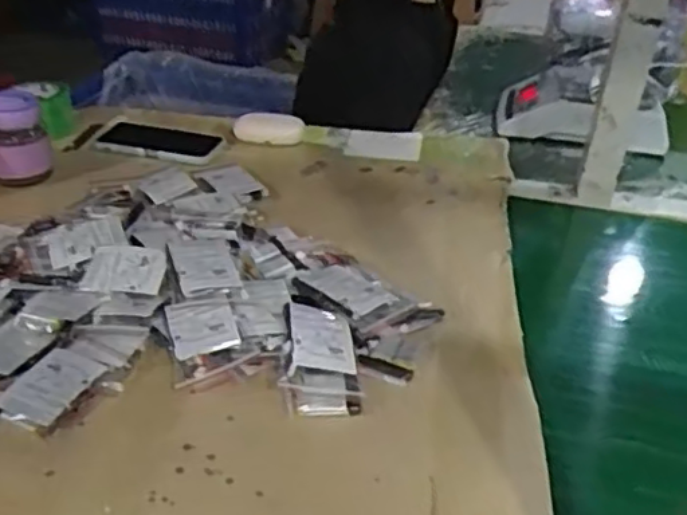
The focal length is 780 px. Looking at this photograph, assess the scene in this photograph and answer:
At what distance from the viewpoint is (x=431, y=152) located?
1065 millimetres

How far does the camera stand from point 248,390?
0.631 meters

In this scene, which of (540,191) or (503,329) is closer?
(503,329)

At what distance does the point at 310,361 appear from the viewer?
0.626 metres

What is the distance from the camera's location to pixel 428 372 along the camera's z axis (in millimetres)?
666

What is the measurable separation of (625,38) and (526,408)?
46.4 centimetres

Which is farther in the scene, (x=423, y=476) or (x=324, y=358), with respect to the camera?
(x=324, y=358)

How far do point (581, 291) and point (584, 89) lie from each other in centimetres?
41.4

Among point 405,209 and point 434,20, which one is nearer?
point 405,209

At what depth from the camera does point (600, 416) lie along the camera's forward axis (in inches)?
25.50

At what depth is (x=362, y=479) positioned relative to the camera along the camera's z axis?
541mm

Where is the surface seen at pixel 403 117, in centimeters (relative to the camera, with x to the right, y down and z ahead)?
(10.7, -25.3, 141.1)

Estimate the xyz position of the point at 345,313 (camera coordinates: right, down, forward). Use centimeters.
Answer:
(0.2, 4.8, 67.5)

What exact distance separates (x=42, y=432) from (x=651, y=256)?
66.4 centimetres

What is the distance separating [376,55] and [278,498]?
919mm

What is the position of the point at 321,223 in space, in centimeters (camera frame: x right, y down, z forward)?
(-2.6, -4.0, 91.7)

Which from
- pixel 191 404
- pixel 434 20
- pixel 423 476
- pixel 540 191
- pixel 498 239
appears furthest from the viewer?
pixel 434 20

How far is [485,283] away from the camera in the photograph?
30.68 inches

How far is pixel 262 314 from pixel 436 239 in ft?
0.903

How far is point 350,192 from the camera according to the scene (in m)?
0.983

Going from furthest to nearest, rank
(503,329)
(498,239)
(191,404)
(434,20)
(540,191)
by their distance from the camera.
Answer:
(434,20) → (540,191) → (498,239) → (503,329) → (191,404)

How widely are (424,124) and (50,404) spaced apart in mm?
754

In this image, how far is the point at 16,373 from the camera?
0.617 m
